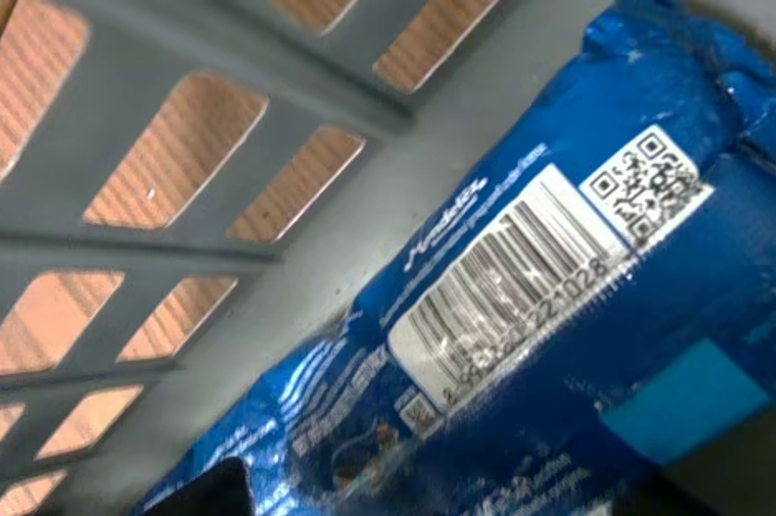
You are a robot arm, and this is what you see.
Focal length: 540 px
Query: would sliding the blue packet at (669, 255) to the right take it further from the gripper? Return a boolean.
Result: True
Query: Is the QR code at (647, 191) within 0.03 m of the gripper fingertips along a straight line? Return a boolean.
Result: False
Query: Quick one: down or up in the image to get the gripper lined up with the blue packet at (669, 255)?
Result: up
